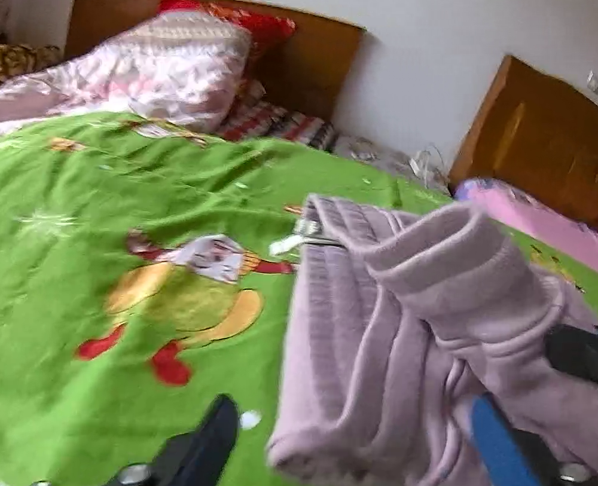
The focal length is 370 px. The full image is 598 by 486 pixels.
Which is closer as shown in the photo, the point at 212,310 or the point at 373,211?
the point at 212,310

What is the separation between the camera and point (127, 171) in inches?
12.88

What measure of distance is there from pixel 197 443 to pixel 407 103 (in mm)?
1644

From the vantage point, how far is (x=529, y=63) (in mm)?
1297

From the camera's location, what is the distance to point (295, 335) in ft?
0.566

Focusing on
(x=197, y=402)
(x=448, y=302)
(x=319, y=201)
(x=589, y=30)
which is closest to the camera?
(x=448, y=302)

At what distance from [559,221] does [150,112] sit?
146.3 cm

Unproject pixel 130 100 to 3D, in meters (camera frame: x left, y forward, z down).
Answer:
(0.456, 0.868, -0.394)

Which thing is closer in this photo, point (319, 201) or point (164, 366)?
point (164, 366)

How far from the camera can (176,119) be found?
34.60 inches

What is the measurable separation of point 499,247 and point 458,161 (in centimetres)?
160.7

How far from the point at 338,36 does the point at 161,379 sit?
1.536m

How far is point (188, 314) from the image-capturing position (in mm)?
213

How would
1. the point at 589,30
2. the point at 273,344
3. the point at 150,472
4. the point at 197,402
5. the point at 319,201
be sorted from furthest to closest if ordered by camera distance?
the point at 589,30, the point at 319,201, the point at 273,344, the point at 197,402, the point at 150,472

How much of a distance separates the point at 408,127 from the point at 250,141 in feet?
4.001

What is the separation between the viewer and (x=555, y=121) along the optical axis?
1288mm

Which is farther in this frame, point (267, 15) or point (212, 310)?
point (267, 15)

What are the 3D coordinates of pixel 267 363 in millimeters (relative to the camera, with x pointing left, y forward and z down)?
(19, 195, 65)

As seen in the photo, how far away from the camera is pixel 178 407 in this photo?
0.522ft

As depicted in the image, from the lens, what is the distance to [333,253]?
0.685ft

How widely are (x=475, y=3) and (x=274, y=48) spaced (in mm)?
875

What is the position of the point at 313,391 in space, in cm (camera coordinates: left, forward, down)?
(-0.5, 13.6, 5.7)

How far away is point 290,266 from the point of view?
11.06 inches
